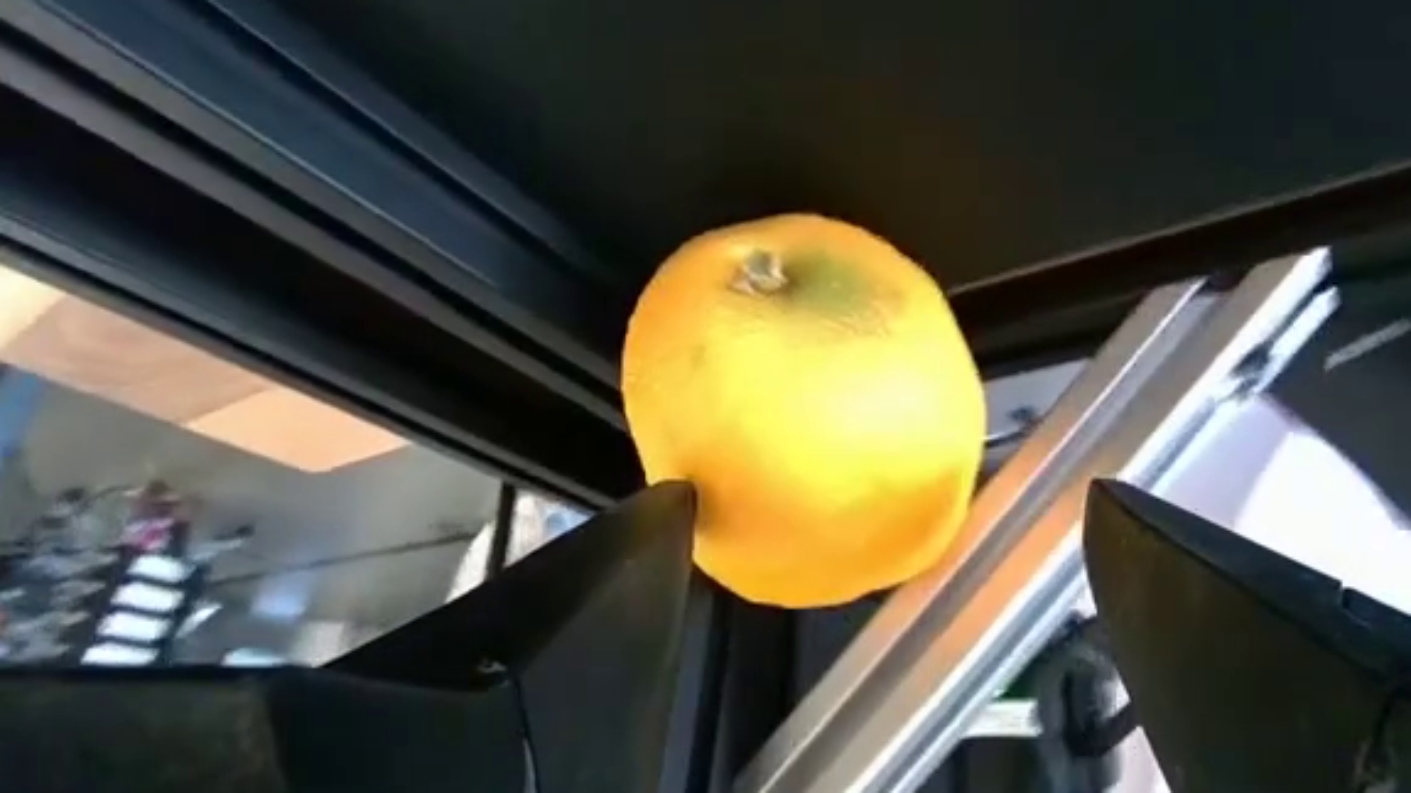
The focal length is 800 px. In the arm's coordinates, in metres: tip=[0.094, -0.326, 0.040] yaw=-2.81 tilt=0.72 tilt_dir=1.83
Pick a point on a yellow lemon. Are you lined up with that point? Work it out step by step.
Yellow lemon: at (803, 408)
Where the gripper would land, going straight down: (863, 510)
Gap right in the picture ≈ -0.008 m
Gap up in the picture ≈ 0.009 m
Picture right, in the arm's axes = (cos(yaw), sin(yaw)) = (cos(-2.81), sin(-2.81)) = (-0.946, -0.326)
Picture up, in the arm's axes = (-sin(yaw), cos(yaw)) = (0.326, -0.946)
Move = gap right · picture right + gap up · picture up = -0.008 · (-0.946, -0.326) + 0.009 · (0.326, -0.946) = (0.011, -0.006) m
Target = tip + move = (0.094, -0.326) + (0.011, -0.006) = (0.105, -0.332) m
Distance to move = √(0.011² + (-0.006)²) = 0.013 m
Lined up (within 0.02 m)? 0.013 < 0.02, so yes
